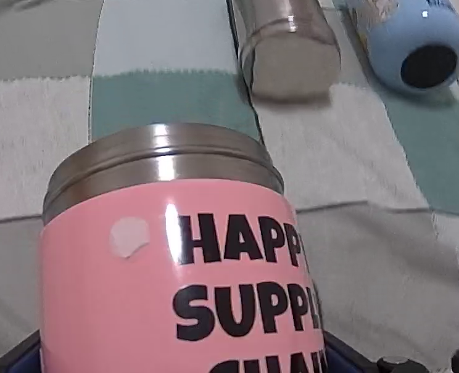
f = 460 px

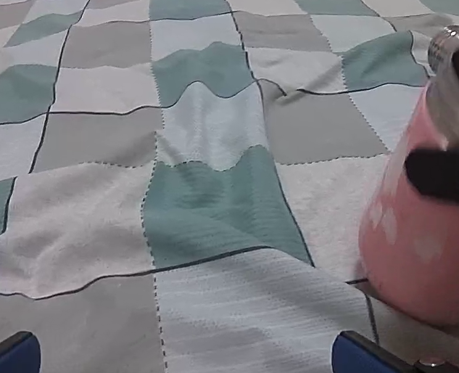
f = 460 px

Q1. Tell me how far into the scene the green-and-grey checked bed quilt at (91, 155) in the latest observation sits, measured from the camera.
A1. Along the camera's viewing axis, the green-and-grey checked bed quilt at (91, 155) in the latest observation is 0.319 m out.

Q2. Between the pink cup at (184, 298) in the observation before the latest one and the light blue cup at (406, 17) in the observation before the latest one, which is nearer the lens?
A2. Between the pink cup at (184, 298) in the observation before the latest one and the light blue cup at (406, 17) in the observation before the latest one, the nearer to the camera turns out to be the pink cup.

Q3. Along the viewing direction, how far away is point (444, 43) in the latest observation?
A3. Looking through the camera, point (444, 43) in the latest observation is about 0.402 m away.

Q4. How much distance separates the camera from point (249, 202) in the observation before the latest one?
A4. The image puts point (249, 202) in the observation before the latest one at a depth of 0.116 m.

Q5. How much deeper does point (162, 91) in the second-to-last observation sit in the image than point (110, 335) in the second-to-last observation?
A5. The camera's distance to point (162, 91) in the second-to-last observation is greater than its distance to point (110, 335) in the second-to-last observation by 0.187 m.

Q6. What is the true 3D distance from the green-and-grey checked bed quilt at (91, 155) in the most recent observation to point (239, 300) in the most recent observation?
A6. Going straight from the green-and-grey checked bed quilt at (91, 155) in the most recent observation to point (239, 300) in the most recent observation covers 0.165 m.

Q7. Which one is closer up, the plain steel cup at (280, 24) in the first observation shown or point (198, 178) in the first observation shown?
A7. Weighing the plain steel cup at (280, 24) in the first observation shown against point (198, 178) in the first observation shown for camera distance, the nearer is point (198, 178) in the first observation shown.

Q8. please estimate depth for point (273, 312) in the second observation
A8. Point (273, 312) in the second observation sits 0.212 m from the camera.

